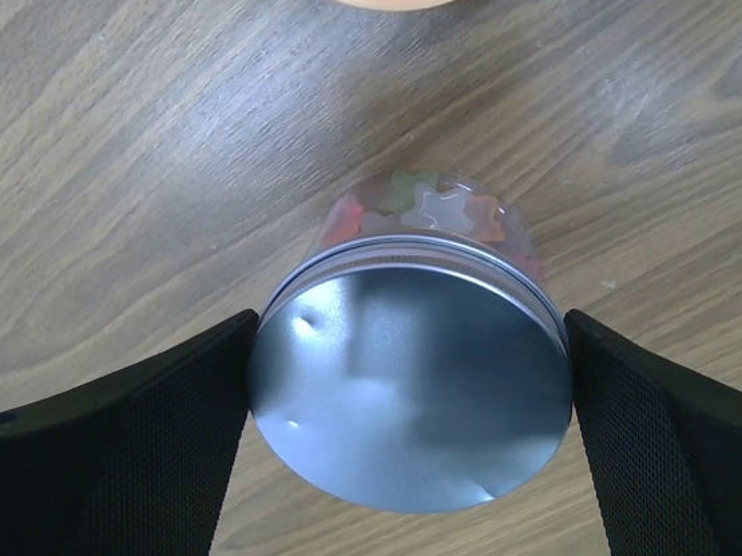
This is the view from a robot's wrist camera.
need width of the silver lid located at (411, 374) I'd say 7.5 cm.
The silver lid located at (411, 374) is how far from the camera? 11.7 cm.
